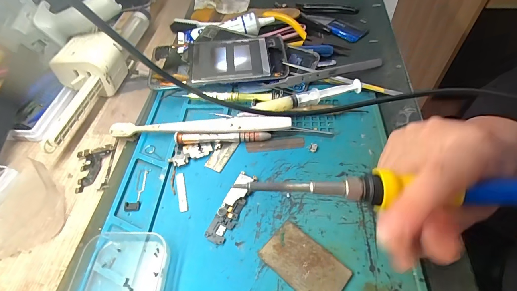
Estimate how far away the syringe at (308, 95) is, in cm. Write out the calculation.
Edges: (255, 109), (361, 83)
Physical size parallel to the image plane ≈ 11.3 cm
Apparent size = sqrt((361 - 255)^2 + (109 - 83)^2) = 109 px
Focal length ≈ 280 px
Distance = focal length * physical size / apparent size = 280 * 11.3 / 109 = 29.0 cm
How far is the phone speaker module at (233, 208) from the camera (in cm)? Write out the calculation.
Edges: (249, 176), (212, 242)
Physical size parallel to the image plane ≈ 6.5 cm
Apparent size = sqrt((249 - 212)^2 + (242 - 176)^2) = 76 px
Distance = focal length * physical size / apparent size = 280 * 6.5 / 76 = 23.9 cm
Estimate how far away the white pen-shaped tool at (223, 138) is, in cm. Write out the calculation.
Edges: (174, 138), (271, 137)
Physical size parallel to the image plane ≈ 9.6 cm
Apparent size = sqrt((271 - 174)^2 + (138 - 137)^2) = 97 px
Distance = focal length * physical size / apparent size = 280 * 9.6 / 97 = 27.7 cm
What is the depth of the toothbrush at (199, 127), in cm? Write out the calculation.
Edges: (109, 129), (291, 121)
Physical size parallel to the image plane ≈ 18.6 cm
Apparent size = sqrt((291 - 109)^2 + (129 - 121)^2) = 182 px
Distance = focal length * physical size / apparent size = 280 * 18.6 / 182 = 28.6 cm
